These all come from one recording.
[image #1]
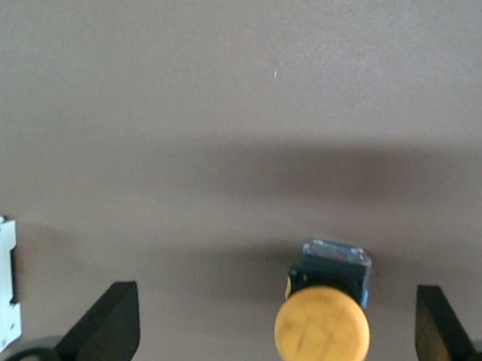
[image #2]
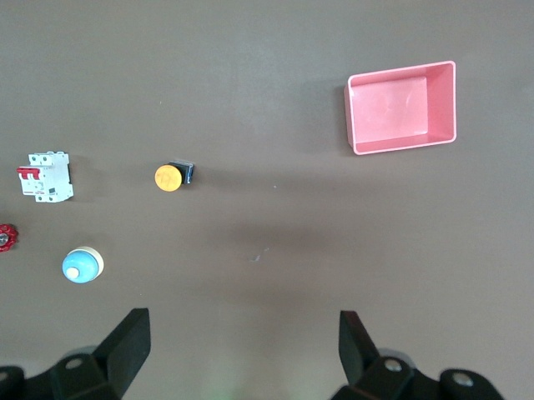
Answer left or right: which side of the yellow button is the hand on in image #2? Right
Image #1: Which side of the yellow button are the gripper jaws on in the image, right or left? Left
